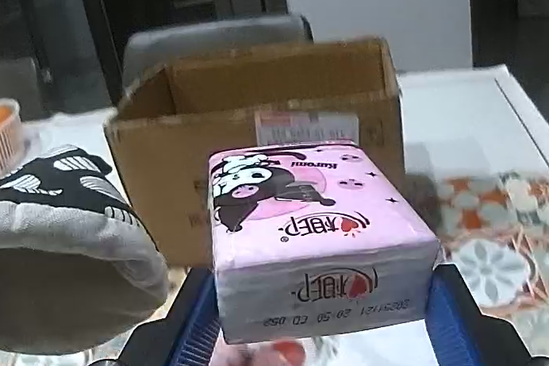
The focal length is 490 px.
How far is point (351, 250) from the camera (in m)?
0.105
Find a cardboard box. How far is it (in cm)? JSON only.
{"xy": [162, 129], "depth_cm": 35.2}
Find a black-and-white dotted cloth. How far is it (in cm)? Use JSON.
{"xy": [69, 268], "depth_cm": 15.2}
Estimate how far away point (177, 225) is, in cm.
39.9
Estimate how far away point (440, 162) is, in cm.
52.6
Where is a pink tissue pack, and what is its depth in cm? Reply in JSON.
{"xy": [320, 247], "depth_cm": 10.5}
